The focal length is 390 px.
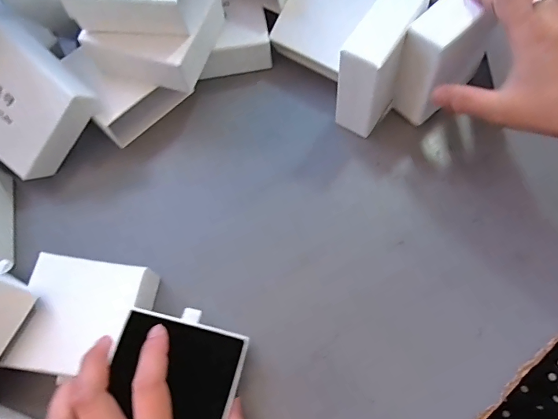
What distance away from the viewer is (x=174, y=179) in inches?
15.06

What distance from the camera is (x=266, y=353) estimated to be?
0.347 metres

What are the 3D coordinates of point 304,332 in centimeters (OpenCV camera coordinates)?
(2.5, 11.6, 35.6)

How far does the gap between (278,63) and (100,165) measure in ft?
0.674

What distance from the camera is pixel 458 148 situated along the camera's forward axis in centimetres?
37.9

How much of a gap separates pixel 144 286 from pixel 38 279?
79 millimetres

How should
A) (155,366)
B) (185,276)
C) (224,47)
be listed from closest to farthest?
(155,366) → (185,276) → (224,47)

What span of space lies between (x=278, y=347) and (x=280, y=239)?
101 millimetres

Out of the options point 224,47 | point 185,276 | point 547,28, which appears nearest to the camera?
point 547,28

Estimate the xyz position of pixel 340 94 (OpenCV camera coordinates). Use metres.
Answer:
(0.056, -0.101, 0.355)

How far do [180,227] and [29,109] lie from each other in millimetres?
149

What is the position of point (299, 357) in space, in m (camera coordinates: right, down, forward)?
(0.019, 0.137, 0.348)

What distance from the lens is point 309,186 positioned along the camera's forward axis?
1.230 feet

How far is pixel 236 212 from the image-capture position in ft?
1.239

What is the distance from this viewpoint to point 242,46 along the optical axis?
1.304 feet

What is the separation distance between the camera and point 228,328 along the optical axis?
350mm

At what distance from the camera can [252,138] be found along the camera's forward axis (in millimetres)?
395

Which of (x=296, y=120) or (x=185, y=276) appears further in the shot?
(x=296, y=120)

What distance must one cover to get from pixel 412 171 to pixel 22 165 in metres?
0.348

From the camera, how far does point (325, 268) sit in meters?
0.371

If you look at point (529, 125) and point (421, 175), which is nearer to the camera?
point (529, 125)

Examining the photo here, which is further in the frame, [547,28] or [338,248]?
[338,248]

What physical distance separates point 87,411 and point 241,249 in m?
0.182
